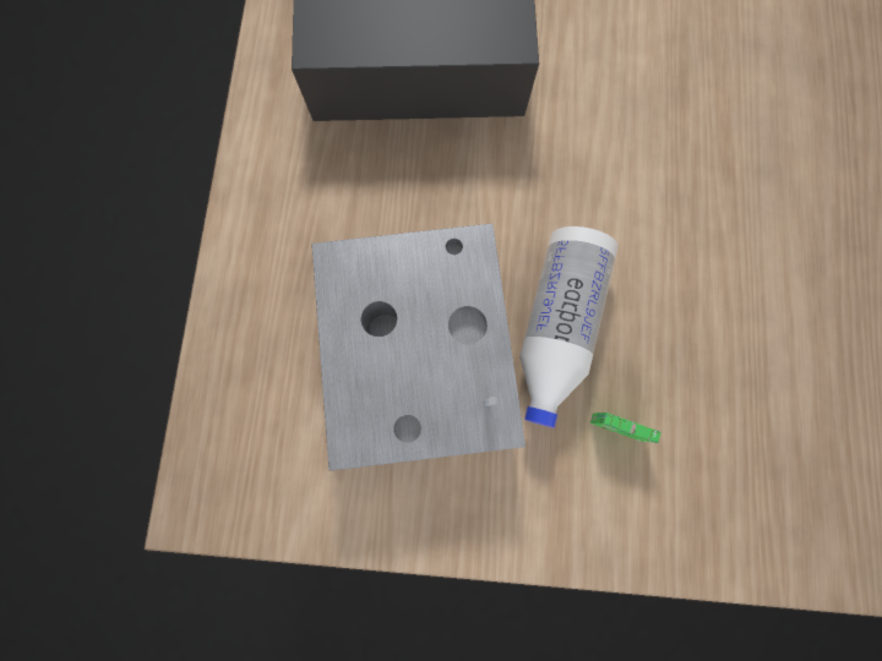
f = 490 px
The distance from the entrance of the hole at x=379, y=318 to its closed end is 0.058 m.
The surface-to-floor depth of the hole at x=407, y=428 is 0.015 m.
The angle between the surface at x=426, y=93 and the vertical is 0 deg.
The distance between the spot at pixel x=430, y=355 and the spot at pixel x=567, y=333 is 0.131 m.
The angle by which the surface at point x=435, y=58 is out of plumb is 90 deg.
